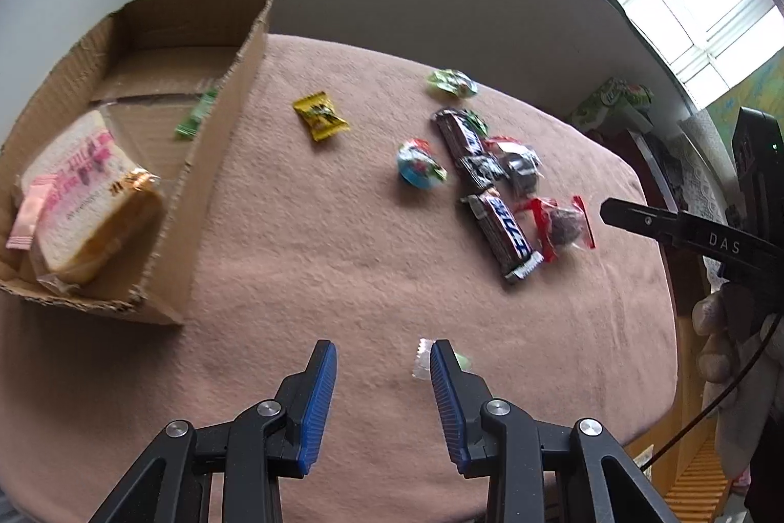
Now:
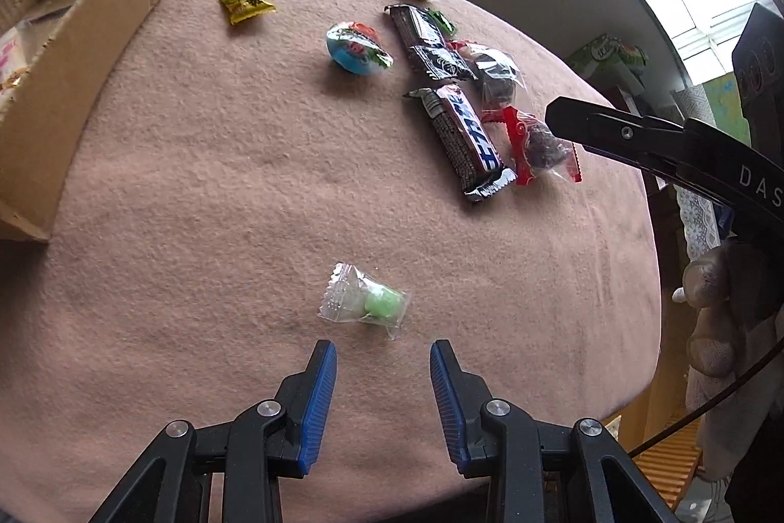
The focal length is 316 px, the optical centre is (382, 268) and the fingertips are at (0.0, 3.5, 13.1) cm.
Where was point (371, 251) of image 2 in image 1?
[443, 328]
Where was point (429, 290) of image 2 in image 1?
[483, 352]
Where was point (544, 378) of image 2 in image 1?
[571, 411]
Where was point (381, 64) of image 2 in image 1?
[438, 178]
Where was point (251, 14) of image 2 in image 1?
[329, 130]
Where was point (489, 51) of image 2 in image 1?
[517, 149]
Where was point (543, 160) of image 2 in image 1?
[563, 241]
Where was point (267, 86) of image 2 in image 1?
[355, 200]
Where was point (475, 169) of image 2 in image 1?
[512, 258]
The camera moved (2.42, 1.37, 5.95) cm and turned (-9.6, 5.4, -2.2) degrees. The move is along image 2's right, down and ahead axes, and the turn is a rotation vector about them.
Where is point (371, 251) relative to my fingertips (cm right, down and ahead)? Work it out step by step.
Match in image 1: (443, 328)
Lens distortion: small
Without the rotation = (443, 328) rotated by (9.6, -5.4, 2.2) degrees = (410, 276)
Shift in x = 410 - 371 = 39 px
Pixels from centre = 410 - 382 = 28 px
Depth = (focal length * move right - pixels from centre * move ahead) / shift = (316 * 2.42 - 28 * 5.95) / 39 = (764.72 - 166.6) / 39 = 598.12 / 39 = 15.3 cm
Right of the camera = (x - centre x) * depth / focal length = (371 - 382) * 15.3 / 316 = -0.5 cm
Down from the camera = (y - centre y) * depth / focal length = (251 - 268) * 15.3 / 316 = -0.8 cm
From the fingertips = (right, down, depth) - fingertips = (-0.5, -0.8, 15.3) - (0.0, 3.5, 13.1) = (-0.5, -4.3, 2.2) cm
Between the fingers? no
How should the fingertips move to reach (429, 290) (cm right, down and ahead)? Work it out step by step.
Match in image 1: (483, 352)
Lens distortion: too large to triangulate
Depth ~ 15.5 cm
Right of the camera = (x - centre x) * depth / focal length = (429 - 382) * 15.5 / 316 = 2.3 cm
Down from the camera = (y - centre y) * depth / focal length = (290 - 268) * 15.5 / 316 = 1.1 cm
From the fingertips = (right, down, depth) - fingertips = (2.3, 1.1, 15.5) - (0.0, 3.5, 13.1) = (2.3, -2.4, 2.4) cm
Between the fingers? no
